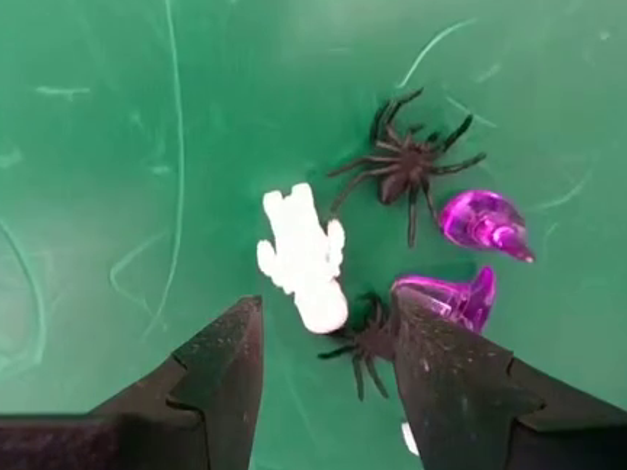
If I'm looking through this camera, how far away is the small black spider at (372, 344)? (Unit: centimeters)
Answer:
Maybe 12.8 cm.
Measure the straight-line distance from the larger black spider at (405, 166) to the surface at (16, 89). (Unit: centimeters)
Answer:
Roughly 8.4 cm.
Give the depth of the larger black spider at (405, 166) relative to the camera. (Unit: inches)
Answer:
4.3 in.
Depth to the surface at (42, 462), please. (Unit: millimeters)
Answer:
That's 34 mm.
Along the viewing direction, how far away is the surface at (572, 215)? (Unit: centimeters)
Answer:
Its depth is about 12.6 cm.
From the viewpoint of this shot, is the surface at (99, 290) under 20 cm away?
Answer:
yes
